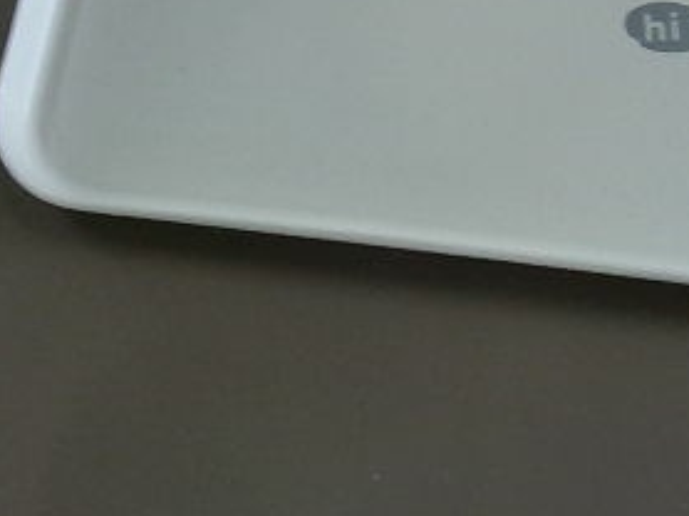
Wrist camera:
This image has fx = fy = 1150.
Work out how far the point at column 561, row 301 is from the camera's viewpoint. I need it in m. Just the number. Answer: 0.320
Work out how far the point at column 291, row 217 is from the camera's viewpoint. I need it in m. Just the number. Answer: 0.338
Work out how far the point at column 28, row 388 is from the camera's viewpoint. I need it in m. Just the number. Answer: 0.345
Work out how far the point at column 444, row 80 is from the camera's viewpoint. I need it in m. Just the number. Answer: 0.343
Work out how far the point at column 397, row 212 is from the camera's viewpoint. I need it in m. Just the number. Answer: 0.335
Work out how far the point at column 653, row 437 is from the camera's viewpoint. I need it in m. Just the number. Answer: 0.307
